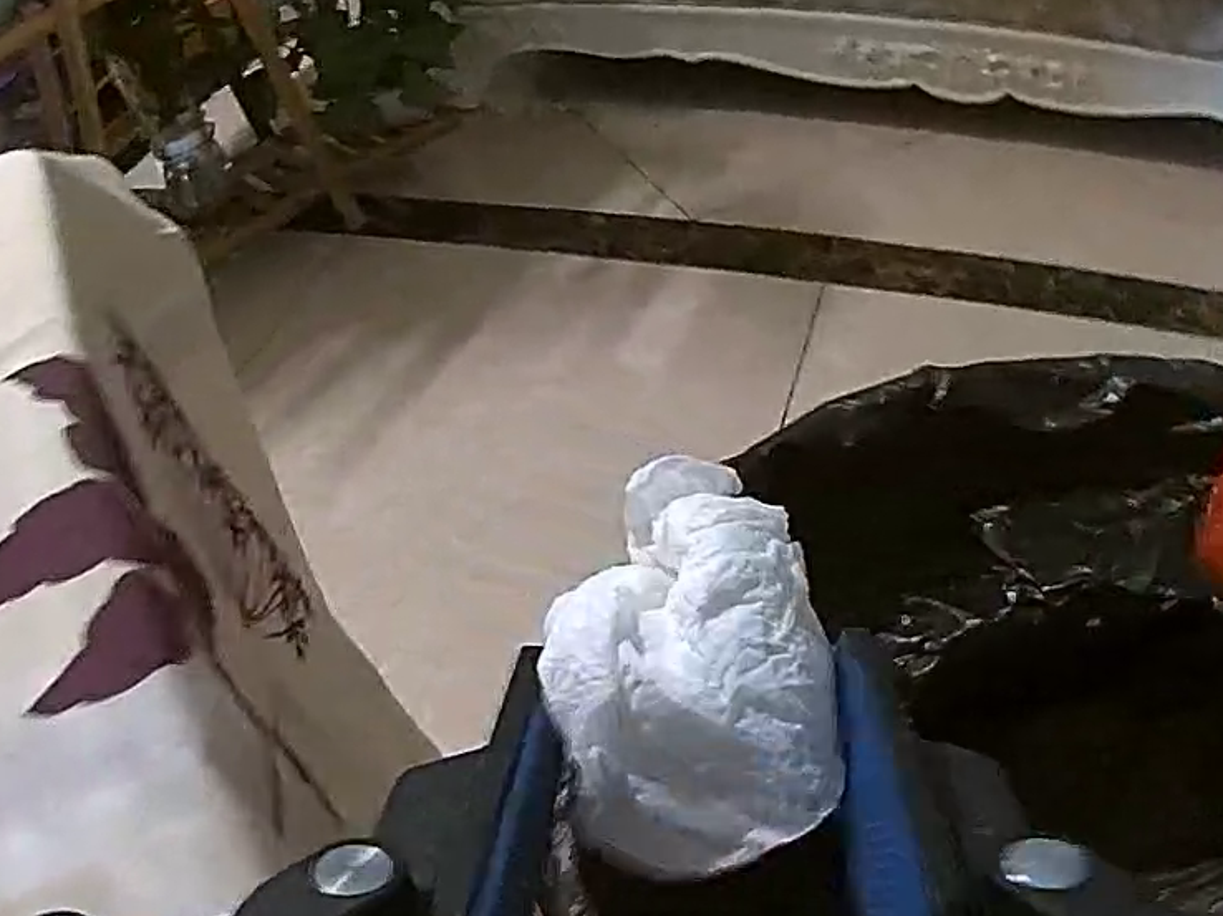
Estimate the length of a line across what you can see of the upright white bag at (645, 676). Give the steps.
Real span: about 3.2 cm
Endpoints: (547, 699), (825, 635)
Span in the image = sqrt((825 - 547)^2 + (699 - 635)^2) = 285 px
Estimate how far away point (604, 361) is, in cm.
115.8
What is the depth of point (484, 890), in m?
0.077
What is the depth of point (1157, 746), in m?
0.291
